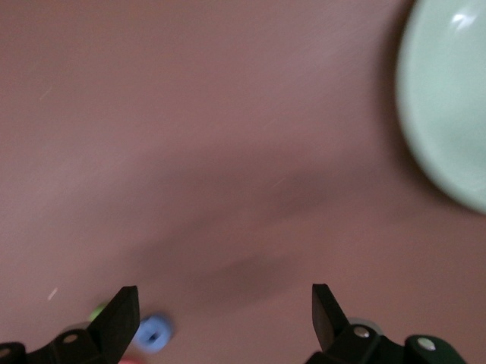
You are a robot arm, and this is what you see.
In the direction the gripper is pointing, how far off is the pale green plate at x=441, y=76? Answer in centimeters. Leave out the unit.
4.7
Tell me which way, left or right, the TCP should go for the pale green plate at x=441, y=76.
right
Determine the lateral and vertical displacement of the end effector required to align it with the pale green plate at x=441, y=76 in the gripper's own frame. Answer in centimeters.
14.5 right; 12.8 up
